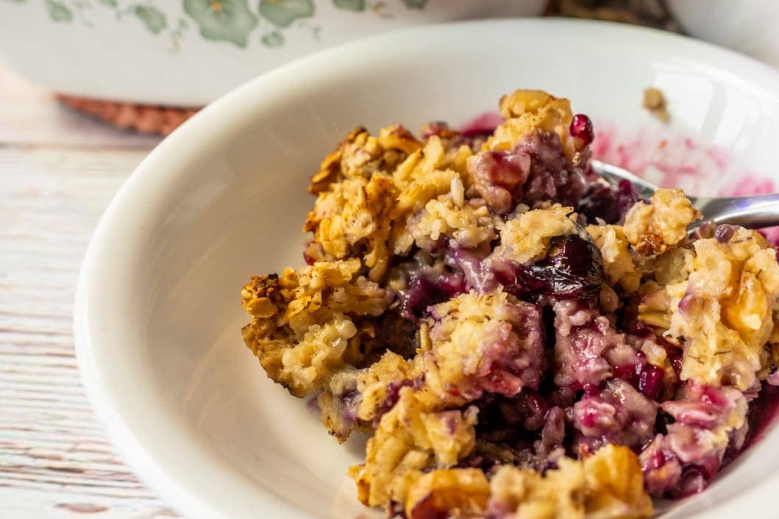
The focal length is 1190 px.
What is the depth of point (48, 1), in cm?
27.4
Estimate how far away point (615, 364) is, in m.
0.21
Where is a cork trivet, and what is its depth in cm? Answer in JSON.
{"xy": [132, 113], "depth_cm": 30.6}
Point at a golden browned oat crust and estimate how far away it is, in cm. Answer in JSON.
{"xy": [467, 328], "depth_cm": 20.4}
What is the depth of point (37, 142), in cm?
31.4
